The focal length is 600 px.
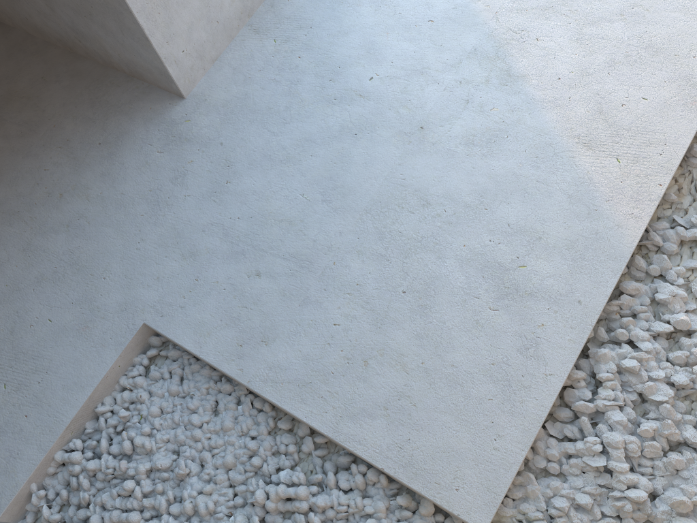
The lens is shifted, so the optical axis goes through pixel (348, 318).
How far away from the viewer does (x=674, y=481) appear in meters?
1.54

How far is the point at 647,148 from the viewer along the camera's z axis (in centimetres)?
181

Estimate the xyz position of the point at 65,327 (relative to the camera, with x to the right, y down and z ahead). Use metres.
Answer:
(-0.92, 0.03, 1.96)

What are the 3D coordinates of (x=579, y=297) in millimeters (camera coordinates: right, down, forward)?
(644, -57, 1674)

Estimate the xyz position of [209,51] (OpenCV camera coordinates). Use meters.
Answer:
(-0.52, -1.00, 2.24)

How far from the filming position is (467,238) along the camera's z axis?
1807 mm

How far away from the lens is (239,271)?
1.91 meters

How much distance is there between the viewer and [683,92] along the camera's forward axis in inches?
73.2

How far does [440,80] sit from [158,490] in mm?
1602

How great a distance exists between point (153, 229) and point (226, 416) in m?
0.70

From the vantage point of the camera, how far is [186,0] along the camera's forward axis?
205 centimetres

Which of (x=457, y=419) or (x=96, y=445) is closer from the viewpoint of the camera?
(x=457, y=419)

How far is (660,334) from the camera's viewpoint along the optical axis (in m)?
1.69

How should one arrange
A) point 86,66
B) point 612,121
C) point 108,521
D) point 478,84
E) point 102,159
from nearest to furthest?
point 108,521, point 612,121, point 478,84, point 102,159, point 86,66

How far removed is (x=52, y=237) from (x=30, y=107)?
659mm

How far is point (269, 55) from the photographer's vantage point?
2.25 metres

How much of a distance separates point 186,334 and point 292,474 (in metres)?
0.55

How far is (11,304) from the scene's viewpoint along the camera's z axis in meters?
2.03

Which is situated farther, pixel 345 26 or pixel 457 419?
pixel 345 26

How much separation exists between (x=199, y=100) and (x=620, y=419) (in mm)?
1787

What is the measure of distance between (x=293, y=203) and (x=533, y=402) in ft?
3.21

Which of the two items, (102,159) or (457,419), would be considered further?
(102,159)

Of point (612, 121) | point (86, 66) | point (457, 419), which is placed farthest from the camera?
point (86, 66)
